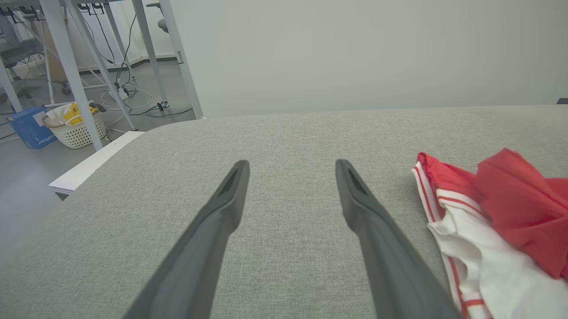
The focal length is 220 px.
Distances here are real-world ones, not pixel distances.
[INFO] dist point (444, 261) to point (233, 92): 65.6 centimetres
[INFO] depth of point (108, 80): 116.7 centimetres
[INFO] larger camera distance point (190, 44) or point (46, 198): point (46, 198)
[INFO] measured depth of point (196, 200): 25.9 centimetres
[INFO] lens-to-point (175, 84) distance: 200.0 centimetres
